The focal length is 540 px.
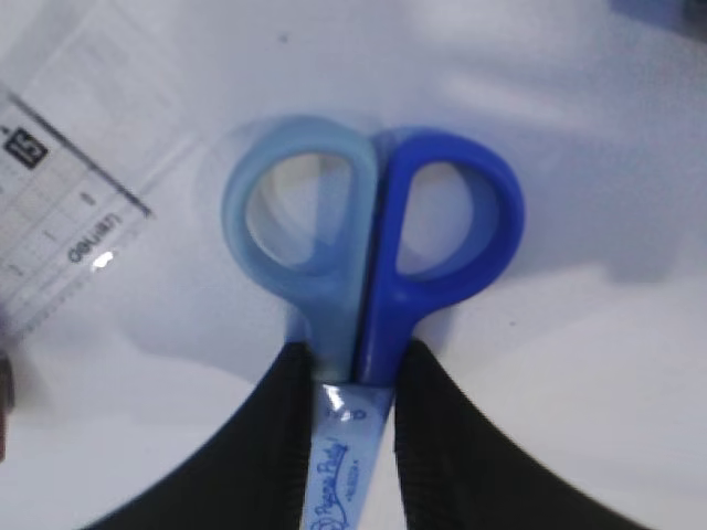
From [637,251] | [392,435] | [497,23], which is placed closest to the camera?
[497,23]

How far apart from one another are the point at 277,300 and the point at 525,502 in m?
0.061

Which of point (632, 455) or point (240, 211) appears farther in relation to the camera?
point (632, 455)

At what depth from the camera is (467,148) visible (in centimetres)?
8.9

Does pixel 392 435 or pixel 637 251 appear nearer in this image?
pixel 637 251

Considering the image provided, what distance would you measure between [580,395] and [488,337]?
0.029 m

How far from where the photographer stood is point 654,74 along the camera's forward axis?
8.5 centimetres

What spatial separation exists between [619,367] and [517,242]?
0.044 metres

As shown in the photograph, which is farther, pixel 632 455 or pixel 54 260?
pixel 632 455

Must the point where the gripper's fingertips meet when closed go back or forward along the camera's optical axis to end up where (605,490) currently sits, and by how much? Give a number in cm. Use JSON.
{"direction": "forward", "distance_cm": 2.1}

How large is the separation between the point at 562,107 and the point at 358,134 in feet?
0.109

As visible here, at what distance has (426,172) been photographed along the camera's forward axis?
3.71 inches

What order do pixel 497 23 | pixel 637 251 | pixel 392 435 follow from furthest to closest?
pixel 392 435
pixel 637 251
pixel 497 23

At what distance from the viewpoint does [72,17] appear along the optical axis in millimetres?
82

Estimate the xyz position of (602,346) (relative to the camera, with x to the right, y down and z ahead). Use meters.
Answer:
(0.052, 0.021, 0.115)

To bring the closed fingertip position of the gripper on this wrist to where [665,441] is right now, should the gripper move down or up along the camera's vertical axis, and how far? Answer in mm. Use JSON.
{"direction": "down", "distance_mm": 22}

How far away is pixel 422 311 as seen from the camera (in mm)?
104

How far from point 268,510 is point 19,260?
0.190 feet

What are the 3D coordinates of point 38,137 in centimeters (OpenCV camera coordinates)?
(-4.5, -1.5, 7.7)

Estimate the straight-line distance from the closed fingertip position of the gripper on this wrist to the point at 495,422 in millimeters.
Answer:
39

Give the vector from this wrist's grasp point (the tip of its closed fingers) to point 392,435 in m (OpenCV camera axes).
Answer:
(0.010, 0.021, 0.011)

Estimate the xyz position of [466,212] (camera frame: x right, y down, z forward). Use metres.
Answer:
(0.020, -0.006, 0.098)

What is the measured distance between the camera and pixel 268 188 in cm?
9.6

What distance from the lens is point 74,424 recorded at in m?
0.131

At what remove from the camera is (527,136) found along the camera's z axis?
9.1cm

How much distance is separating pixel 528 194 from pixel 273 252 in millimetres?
48

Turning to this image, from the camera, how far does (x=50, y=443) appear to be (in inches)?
5.32
